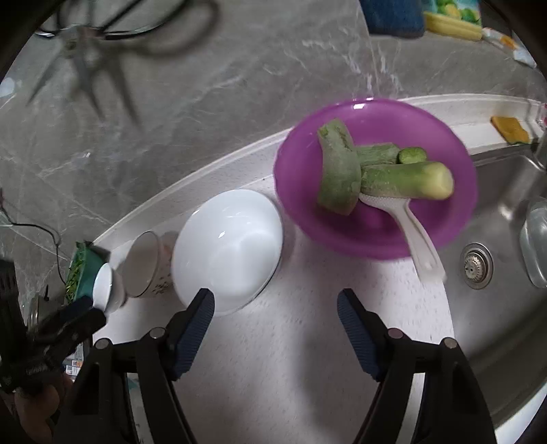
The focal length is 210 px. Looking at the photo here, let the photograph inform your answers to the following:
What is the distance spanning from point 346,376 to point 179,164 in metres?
0.39

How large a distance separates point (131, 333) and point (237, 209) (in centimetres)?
32.0

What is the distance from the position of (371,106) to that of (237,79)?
0.18m

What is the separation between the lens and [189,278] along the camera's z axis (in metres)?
0.26

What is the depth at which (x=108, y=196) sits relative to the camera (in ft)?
1.13

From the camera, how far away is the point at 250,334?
0.709 feet

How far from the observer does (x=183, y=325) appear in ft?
0.25

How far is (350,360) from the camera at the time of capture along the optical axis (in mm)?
164

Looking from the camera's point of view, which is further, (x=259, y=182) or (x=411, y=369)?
(x=259, y=182)

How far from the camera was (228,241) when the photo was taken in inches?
11.29

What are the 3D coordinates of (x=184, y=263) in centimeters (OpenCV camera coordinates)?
(-12.5, 3.8, 26.8)

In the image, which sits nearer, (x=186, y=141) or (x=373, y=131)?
(x=373, y=131)

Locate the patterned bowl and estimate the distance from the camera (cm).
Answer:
(147, 266), 27.1 cm

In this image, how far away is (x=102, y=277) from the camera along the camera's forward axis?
348 mm

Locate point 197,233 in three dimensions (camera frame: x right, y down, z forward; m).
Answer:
(-0.112, -0.004, 0.292)

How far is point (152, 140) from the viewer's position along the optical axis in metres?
0.27

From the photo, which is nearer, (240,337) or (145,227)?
(240,337)

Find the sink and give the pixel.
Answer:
[496,239]

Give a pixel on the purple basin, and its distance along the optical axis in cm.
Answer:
(422,128), 16.5 cm

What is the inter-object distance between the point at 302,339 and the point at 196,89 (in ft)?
1.09
